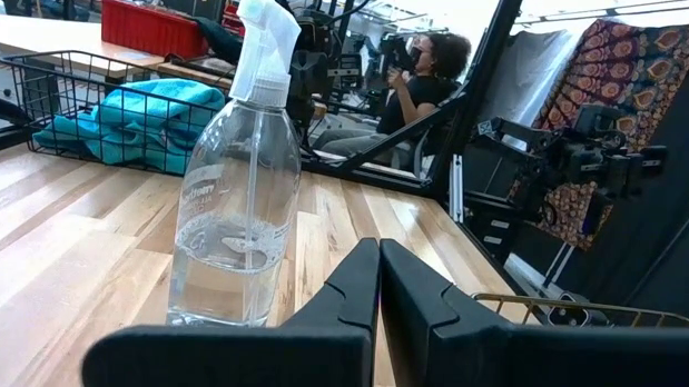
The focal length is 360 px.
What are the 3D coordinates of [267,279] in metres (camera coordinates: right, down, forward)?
(-0.060, 0.067, 0.279)

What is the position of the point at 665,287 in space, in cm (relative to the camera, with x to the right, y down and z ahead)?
(164.9, 48.4, 181.3)

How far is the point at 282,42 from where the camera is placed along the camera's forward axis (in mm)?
226

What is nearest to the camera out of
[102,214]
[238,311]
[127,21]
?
[238,311]

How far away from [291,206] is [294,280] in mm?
156

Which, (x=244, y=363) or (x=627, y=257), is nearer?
(x=244, y=363)

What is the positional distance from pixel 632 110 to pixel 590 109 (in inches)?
75.38

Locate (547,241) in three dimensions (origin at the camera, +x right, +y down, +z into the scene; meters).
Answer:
(1.404, 0.336, 2.467)

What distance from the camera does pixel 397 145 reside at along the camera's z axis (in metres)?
0.834

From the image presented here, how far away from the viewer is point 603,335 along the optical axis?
0.035 meters

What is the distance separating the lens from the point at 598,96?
236.8 cm

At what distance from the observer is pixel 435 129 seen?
32.33 inches

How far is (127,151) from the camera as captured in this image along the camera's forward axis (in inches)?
21.30

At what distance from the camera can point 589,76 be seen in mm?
2452

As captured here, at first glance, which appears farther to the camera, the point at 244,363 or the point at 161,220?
the point at 161,220

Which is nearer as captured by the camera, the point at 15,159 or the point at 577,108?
the point at 15,159

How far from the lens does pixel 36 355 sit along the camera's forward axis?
0.810ft

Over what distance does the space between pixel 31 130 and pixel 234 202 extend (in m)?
0.508

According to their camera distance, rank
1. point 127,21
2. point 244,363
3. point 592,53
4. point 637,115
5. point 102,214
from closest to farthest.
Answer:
point 244,363 → point 102,214 → point 127,21 → point 637,115 → point 592,53

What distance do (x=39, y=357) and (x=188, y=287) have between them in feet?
0.345

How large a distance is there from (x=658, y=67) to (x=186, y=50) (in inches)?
107.21

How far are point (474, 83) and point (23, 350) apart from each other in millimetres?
778

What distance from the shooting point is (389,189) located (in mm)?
816
